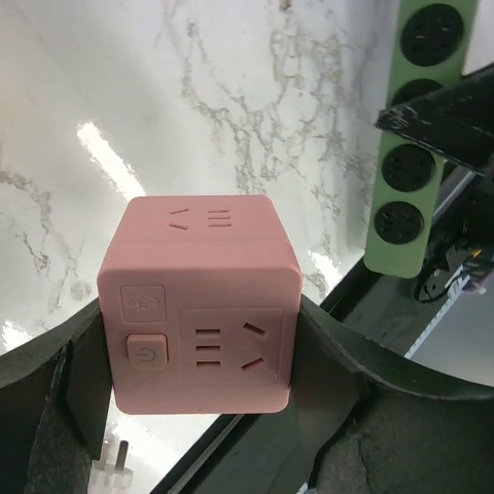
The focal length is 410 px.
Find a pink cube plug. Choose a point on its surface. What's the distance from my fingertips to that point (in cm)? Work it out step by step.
Where the fingertips would meet: at (202, 299), depth ~ 14.9 cm
Pink cube plug: at (201, 309), depth ~ 11.7 cm
Ahead = object depth - fingertip depth = 11.7 - 14.9 = -3.2 cm
Right of the fingertips ~ 0.0 cm
Down from the fingertips ~ -0.1 cm
Total distance = sqrt(ahead**2 + right**2 + down**2) = sqrt((-3.2)**2 + 0.0**2 + (-0.1)**2) = 3.2 cm
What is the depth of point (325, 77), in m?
0.320
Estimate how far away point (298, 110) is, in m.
0.313
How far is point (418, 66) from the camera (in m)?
0.279
